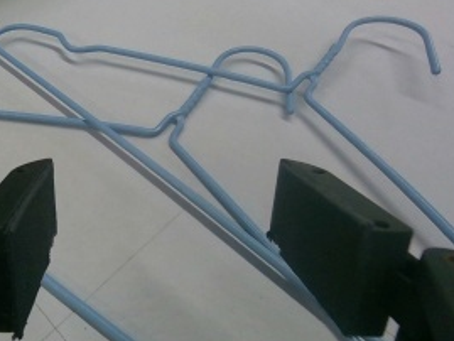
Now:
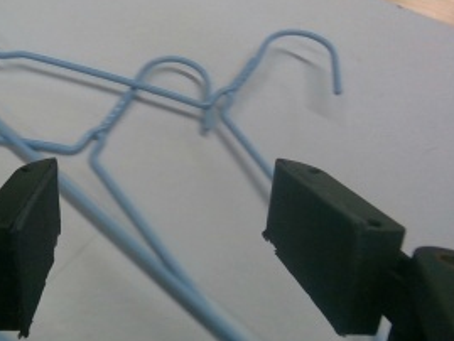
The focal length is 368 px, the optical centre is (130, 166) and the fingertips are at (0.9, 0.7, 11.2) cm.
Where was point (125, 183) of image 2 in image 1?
[207, 163]
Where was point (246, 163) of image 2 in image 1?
[334, 144]
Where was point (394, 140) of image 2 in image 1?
out of view
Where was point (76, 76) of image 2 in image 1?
[152, 68]
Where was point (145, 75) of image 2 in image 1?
[222, 63]
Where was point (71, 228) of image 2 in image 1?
[154, 206]
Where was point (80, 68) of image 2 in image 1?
[156, 58]
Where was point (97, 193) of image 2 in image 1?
[178, 173]
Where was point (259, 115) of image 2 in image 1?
[345, 98]
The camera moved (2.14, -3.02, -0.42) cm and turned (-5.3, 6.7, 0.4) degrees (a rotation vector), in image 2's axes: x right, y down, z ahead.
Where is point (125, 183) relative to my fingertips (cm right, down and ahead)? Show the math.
Match in image 1: (207, 163)
Lens distortion: small
Corrected for the turn = (207, 163) rotated by (5.3, -6.7, -0.4) degrees = (163, 129)
Shift in y = 129 - 183 = -54 px
Pixels from centre = 129 - 166 = -37 px
Depth = (focal length * move down - pixels from centre * move ahead) / shift = (368 * (-3.02) - (-37) * (-0.42)) / (-54) = (-1111.36 - 15.54) / (-54) = -1126.9 / (-54) = 20.9 cm
Right of the camera = (x - centre x) * depth / focal length = (125 - 130) * 20.9 / 368 = -0.3 cm
Down from the camera = (y - centre y) * depth / focal length = (183 - 166) * 20.9 / 368 = 1.0 cm
Offset = (right, down, depth) - fingertips = (-0.3, 1.0, 20.9) - (0.9, 0.7, 11.2) = (-1.2, 0.3, 9.7) cm
Between the fingers? no
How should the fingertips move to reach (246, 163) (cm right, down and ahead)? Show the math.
Match in image 1: (334, 144)
Lens distortion: small
Corrected for the turn = (334, 144) rotated by (5.3, -6.7, -0.4) degrees = (282, 110)
Shift in y = 110 - 163 = -53 px
Pixels from centre = 110 - 166 = -56 px
Depth = (focal length * move down - pixels from centre * move ahead) / shift = (368 * (-3.02) - (-56) * (-0.42)) / (-53) = (-1111.36 - 23.52) / (-53) = -1134.88 / (-53) = 21.4 cm
Right of the camera = (x - centre x) * depth / focal length = (246 - 130) * 21.4 / 368 = 6.7 cm
Down from the camera = (y - centre y) * depth / focal length = (163 - 166) * 21.4 / 368 = -0.2 cm
Offset = (right, down, depth) - fingertips = (6.7, -0.2, 21.4) - (0.9, 0.7, 11.2) = (5.8, -0.9, 10.2) cm
Between the fingers? no
